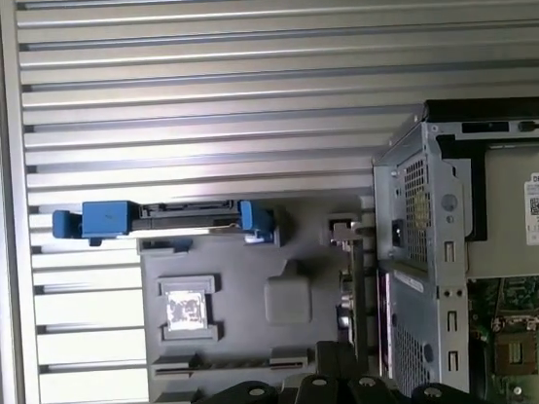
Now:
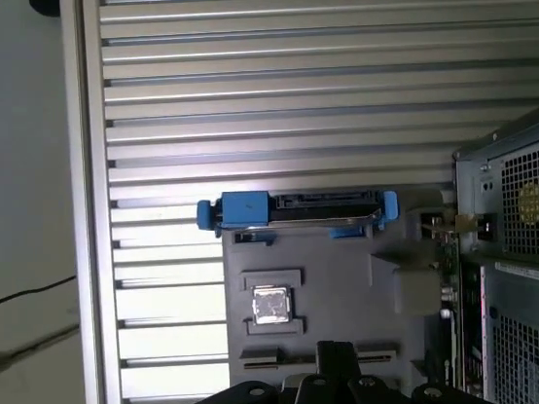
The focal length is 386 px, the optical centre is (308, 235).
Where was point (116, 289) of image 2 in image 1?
[35, 295]
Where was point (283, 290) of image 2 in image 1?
[198, 296]
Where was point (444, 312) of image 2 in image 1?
[343, 320]
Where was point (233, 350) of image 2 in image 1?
[151, 356]
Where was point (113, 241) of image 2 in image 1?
[33, 247]
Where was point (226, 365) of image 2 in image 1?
[144, 370]
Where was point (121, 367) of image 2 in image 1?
[40, 373]
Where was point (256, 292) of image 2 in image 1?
[170, 298]
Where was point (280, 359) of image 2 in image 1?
[193, 365]
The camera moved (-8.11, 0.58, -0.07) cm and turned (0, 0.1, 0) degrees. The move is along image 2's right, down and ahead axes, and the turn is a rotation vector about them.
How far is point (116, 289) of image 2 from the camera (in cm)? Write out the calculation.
Match in image 1: (35, 295)
Lens distortion: small
Corrected for the turn = (35, 295) rotated by (0, -0.1, 0) degrees = (34, 295)
Shift in x = 34 - 116 = -82 px
Pixels from centre = 34 - 308 = -274 px
Depth = (focal length × move right - pixels from centre × move ahead) / shift = (386 × (-8.11) - (-274) × (-0.07)) / (-82) = (-3130.46 - 19.18) / (-82) = -3149.64 / (-82) = 38.4 cm
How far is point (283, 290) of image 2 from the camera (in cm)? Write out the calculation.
Match in image 1: (198, 296)
Lens distortion: small
Corrected for the turn = (198, 296) rotated by (0, -0.1, 0) degrees = (197, 296)
Shift in x = 197 - 283 = -86 px
Pixels from centre = 197 - 308 = -111 px
Depth = (focal length × move right - pixels from centre × move ahead) / shift = (386 × (-8.11) - (-111) × (-0.07)) / (-86) = (-3130.46 - 7.77) / (-86) = -3138.23 / (-86) = 36.5 cm
